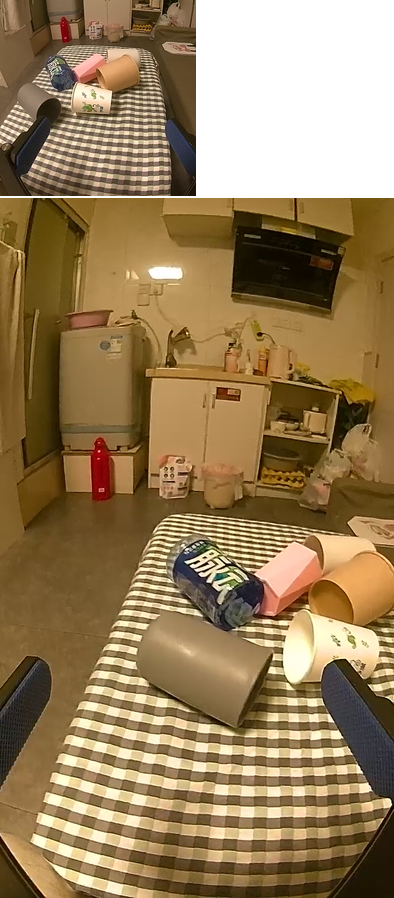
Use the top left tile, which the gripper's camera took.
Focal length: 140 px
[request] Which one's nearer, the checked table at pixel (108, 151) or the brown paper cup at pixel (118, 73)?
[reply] the checked table
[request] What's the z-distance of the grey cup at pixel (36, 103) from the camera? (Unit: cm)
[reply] 24.9 cm
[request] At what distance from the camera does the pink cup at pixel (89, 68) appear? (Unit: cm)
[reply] 38.0 cm
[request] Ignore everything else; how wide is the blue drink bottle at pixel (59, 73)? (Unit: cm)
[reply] 6.0 cm
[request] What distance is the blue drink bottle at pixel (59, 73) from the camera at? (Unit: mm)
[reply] 339 mm
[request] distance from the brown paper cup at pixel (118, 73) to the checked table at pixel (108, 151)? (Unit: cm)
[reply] 17.9 cm
